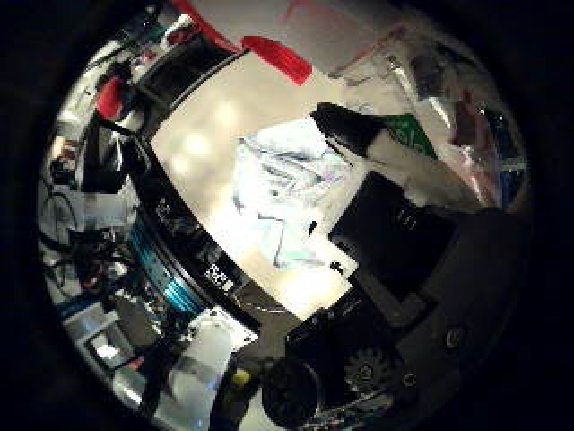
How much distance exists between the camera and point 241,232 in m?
0.307

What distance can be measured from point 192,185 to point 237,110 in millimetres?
235

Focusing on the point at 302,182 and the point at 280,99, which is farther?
the point at 280,99

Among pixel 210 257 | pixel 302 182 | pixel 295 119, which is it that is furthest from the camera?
pixel 210 257

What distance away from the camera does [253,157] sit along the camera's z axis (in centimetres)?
29.7

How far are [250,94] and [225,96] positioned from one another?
8.0 cm

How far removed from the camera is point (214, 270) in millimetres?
309

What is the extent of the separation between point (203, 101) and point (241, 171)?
0.959ft

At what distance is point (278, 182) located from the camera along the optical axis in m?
0.282

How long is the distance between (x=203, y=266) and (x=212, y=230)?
53.5 cm

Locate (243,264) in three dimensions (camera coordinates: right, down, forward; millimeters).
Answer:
(-105, 127, 310)

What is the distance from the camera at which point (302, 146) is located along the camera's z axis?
0.288 m

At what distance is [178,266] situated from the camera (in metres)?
0.264

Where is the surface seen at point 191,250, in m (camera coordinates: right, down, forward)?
(-0.522, 0.208, 0.636)

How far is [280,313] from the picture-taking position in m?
1.035

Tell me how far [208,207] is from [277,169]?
0.191 metres

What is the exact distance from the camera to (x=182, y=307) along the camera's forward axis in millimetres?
268

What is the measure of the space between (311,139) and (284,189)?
0.141 metres

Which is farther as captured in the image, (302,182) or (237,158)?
(237,158)

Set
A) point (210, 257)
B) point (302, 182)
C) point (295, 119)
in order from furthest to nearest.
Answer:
point (210, 257) > point (295, 119) > point (302, 182)

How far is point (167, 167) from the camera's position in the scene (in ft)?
1.010

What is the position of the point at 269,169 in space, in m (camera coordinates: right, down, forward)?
(-0.035, -0.092, 0.283)
